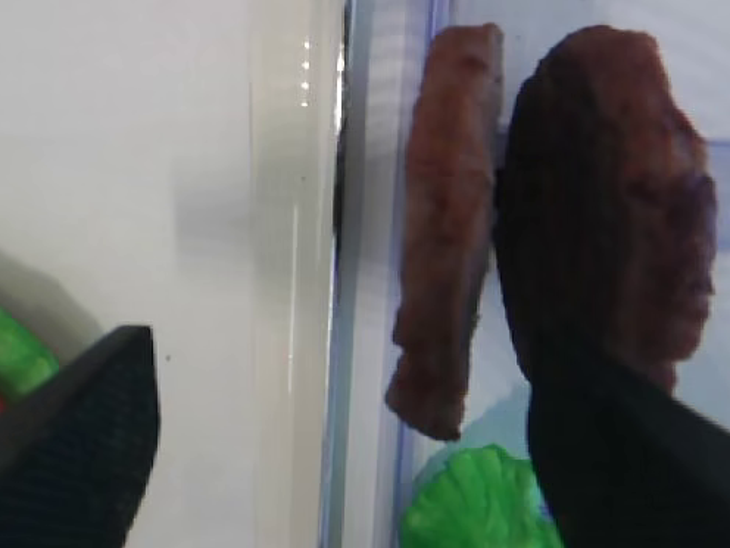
Operator: Tell me if the spot at <655, 243> is nearer to the camera than 60 millimetres. Return JSON.
Robot: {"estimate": false}
Operator: I'd like the distance from the camera to the thinner patty located at <454, 233>. In millimeters, please. No need to be exact. Return JSON.
Robot: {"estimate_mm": 126}
Operator: So how far away from us is the spot at <592, 298> in this picture? In millimeters, please. No need to be exact. Return JSON.
Robot: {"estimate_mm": 141}
Operator: Is it the spot at <537, 427> or the spot at <169, 156> that's closer to the camera? Return JSON.
Robot: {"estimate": "spot at <537, 427>"}
Operator: The spot at <717, 492> is how far from the camera? In millimeters, please. No need to be exact. Return JSON.
Robot: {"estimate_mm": 73}
Operator: How much distance separates the camera from the spot at <598, 177>? In millimeters, please. No need to be exact. Return JSON.
Robot: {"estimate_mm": 137}
Operator: Tell me the distance from the viewpoint to the spot at <364, 429>. In millimeters, please. No need to be exact. Return JSON.
Robot: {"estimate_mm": 240}
